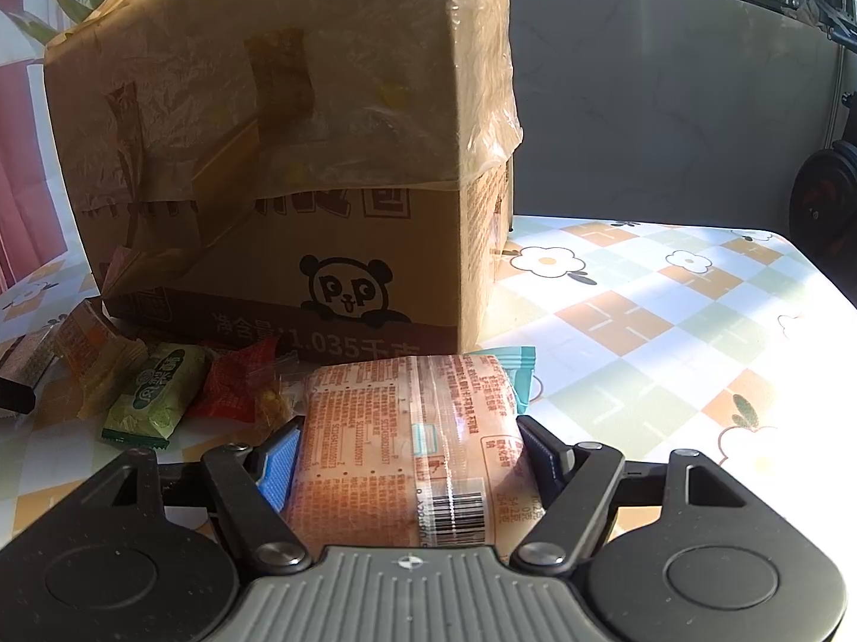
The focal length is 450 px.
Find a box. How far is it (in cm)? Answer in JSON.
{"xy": [295, 133], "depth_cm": 16.5}
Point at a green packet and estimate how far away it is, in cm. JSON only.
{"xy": [155, 395], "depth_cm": 19.6}
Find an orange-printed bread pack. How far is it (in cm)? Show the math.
Pixel: (408, 448)
Endpoints: (298, 452), (525, 456)
Size in pixels = √((525 − 298)² + (456 − 452)²) = 227 px
Real size ≈ 6.0 cm
Distance from the camera = focal length × real size ÷ size in pixels = 450 × 6.0 ÷ 227 = 11.9 cm
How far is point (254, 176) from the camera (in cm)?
16.7
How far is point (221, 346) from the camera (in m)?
0.254
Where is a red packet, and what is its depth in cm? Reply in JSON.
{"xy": [235, 386], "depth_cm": 20.8}
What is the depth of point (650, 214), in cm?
137.6
